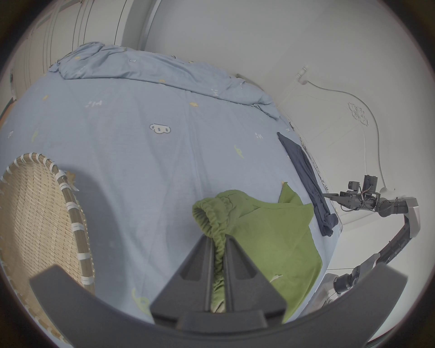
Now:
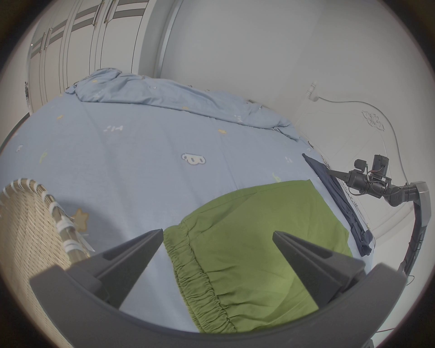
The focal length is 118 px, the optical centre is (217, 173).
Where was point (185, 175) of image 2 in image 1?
[151, 142]
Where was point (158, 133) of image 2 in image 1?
[132, 106]
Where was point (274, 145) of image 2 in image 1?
[246, 121]
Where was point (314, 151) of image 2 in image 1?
[292, 132]
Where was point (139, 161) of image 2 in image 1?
[114, 131]
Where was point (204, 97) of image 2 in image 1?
[183, 70]
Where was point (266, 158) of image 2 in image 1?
[233, 131]
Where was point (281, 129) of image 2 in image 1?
[262, 106]
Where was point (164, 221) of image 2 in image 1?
[130, 176]
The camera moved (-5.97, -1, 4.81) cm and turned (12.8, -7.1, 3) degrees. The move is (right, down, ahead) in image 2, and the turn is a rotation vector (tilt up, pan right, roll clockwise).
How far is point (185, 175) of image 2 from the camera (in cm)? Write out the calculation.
In image 1: (151, 142)
Lens distortion: too large to triangulate
Depth by eye ≈ 21.3 cm
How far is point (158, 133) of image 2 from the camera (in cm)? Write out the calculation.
In image 1: (132, 106)
Lens distortion: too large to triangulate
Depth by eye ≈ 26.5 cm
